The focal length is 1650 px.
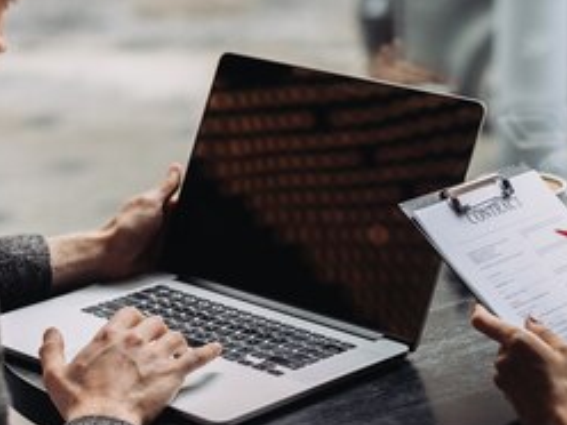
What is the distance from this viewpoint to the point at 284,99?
1.79m

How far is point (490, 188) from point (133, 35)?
6122 millimetres

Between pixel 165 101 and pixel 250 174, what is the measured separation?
4.75 m

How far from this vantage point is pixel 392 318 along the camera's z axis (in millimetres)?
1687

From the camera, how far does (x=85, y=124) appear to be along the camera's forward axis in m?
6.21

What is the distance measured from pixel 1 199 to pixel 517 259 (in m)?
3.91

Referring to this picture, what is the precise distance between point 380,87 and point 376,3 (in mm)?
3760

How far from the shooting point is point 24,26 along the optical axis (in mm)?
7810

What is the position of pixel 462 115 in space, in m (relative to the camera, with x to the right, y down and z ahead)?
(0.18, -0.10, 1.62)

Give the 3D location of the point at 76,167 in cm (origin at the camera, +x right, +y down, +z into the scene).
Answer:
(-69, -15, 565)

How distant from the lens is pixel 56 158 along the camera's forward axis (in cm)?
577

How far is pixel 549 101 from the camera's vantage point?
463 centimetres

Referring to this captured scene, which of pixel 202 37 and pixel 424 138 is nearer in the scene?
pixel 424 138

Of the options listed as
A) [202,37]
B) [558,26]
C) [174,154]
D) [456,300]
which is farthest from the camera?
[202,37]

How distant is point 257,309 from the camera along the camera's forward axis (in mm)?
1769

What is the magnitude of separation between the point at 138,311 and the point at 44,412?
131 mm

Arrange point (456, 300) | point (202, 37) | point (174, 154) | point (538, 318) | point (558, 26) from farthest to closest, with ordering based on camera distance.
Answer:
point (202, 37)
point (174, 154)
point (558, 26)
point (456, 300)
point (538, 318)

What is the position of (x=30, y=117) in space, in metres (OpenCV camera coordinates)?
(-0.95, -0.36, 6.36)

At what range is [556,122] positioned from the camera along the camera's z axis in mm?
3741

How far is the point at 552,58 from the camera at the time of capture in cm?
474

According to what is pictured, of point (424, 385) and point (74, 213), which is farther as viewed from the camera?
point (74, 213)

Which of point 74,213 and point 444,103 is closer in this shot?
point 444,103
